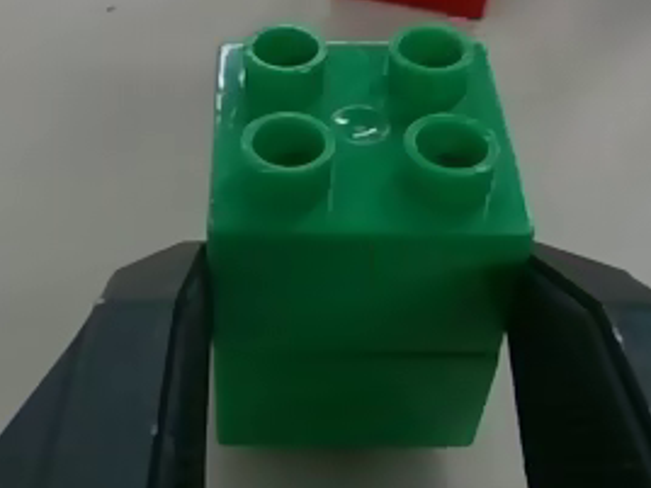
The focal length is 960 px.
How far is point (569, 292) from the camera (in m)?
0.086
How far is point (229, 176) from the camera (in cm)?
9.7
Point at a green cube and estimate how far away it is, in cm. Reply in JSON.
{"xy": [370, 214], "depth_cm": 9.3}
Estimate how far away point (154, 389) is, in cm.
6.9
